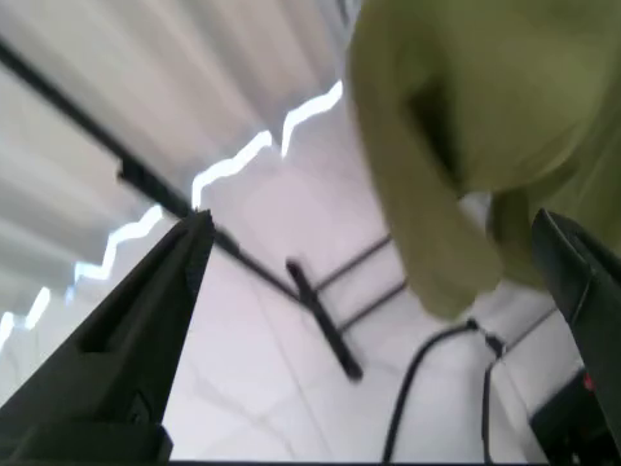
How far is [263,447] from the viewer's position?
1.088 meters

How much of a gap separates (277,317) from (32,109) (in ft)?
2.809

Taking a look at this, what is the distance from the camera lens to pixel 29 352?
1519mm

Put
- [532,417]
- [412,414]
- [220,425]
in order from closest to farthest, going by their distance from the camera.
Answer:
[532,417] → [412,414] → [220,425]

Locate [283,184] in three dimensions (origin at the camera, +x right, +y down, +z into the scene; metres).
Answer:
(-0.087, -0.165, 1.452)

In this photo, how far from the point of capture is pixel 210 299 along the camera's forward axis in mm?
1350

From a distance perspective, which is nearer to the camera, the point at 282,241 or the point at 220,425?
the point at 220,425

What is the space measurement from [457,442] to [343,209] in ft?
2.348

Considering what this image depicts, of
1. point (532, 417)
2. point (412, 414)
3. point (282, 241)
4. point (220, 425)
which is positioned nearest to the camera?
point (532, 417)

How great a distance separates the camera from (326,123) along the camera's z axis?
150.6 cm

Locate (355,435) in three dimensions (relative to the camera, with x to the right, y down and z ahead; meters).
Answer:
(0.110, 0.493, 1.017)

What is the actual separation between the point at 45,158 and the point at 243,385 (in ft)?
2.828

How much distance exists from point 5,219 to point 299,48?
1041mm

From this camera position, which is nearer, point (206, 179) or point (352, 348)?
point (352, 348)

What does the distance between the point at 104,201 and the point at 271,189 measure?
22.03 inches

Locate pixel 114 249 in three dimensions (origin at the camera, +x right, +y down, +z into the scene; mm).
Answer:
(-715, 60, 1592)

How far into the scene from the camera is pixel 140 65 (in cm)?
120.2

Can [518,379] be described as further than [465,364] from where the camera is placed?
No

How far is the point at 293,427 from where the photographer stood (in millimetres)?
1082

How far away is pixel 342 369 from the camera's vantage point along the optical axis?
3.613ft

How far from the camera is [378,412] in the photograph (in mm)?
1020

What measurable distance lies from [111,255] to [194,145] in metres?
0.516

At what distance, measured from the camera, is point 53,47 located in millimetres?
1079
